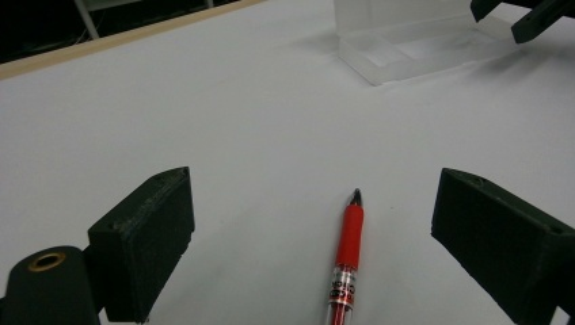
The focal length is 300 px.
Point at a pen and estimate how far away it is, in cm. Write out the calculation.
Pixel: (342, 291)
Edge pixels: (336, 255), (358, 258)
Size in pixels = √((358 - 336)² + (258 - 255)²) = 22 px
True size ≈ 1.1 cm
Distance = focal length · true size / size in pixels = 300 · 1.1 / 22 = 15.0 cm
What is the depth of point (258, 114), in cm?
25.9
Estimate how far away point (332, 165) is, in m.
0.22
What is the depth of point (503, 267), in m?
0.07
